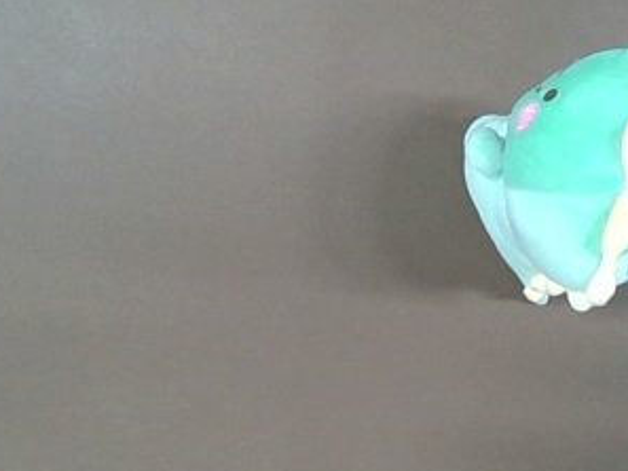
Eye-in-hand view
Is the plush at (588,174) less than 100 cm out from the lens? -> Yes.
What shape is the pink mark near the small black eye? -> Roughly oval
How far does the camera sit from the spot at (199,372)? Use cm. -> 60.5
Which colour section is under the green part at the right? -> The pale blue section
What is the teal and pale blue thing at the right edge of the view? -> It looks like a soft plush toy with a small face, only partly in view.
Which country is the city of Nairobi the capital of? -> Nairobi is the capital of Kenya.
